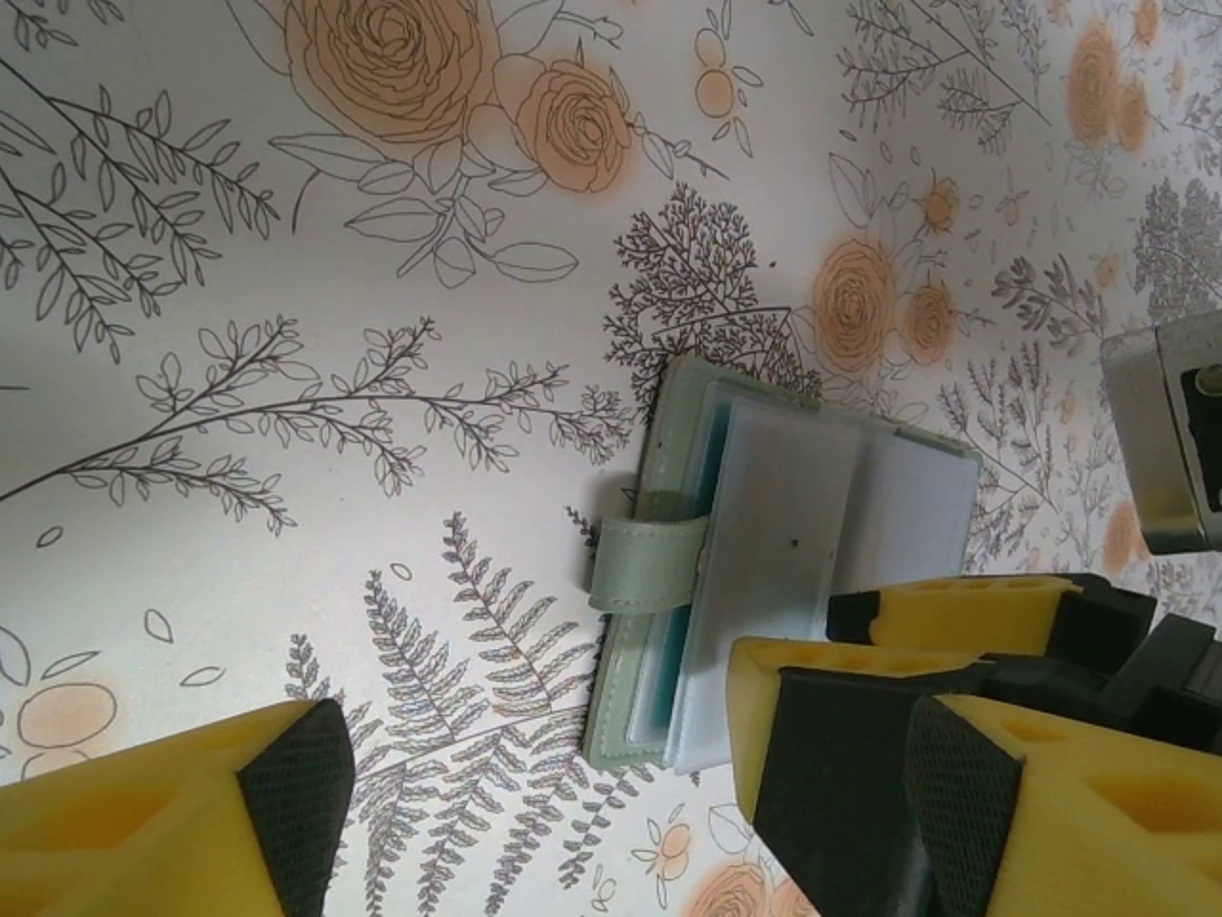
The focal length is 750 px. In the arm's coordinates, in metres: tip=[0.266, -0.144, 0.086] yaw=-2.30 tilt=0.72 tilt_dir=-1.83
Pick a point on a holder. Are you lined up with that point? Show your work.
Holder: at (688, 411)
Where the gripper would land if it went straight down: (406, 589)
Gap right in the picture ≈ 0.071 m
Gap up in the picture ≈ 0.031 m
Picture right, in the arm's axes = (cos(yaw), sin(yaw)) = (cos(-2.30), sin(-2.30)) = (-0.666, -0.746)
Picture up, in the arm's axes = (-sin(yaw), cos(yaw)) = (0.746, -0.666)
Move = gap right * picture right + gap up * picture up = 0.071 * (-0.666, -0.746) + 0.031 * (0.746, -0.666) = (-0.024, -0.074) m
Goal = tip + move = (0.266, -0.144) + (-0.024, -0.074) = (0.242, -0.218) m
Length of the move = sqrt((-0.024)^2 + (-0.074)^2) = 0.078 m
Lined up (within 0.02 m)? 0.078 >= 0.02, so no
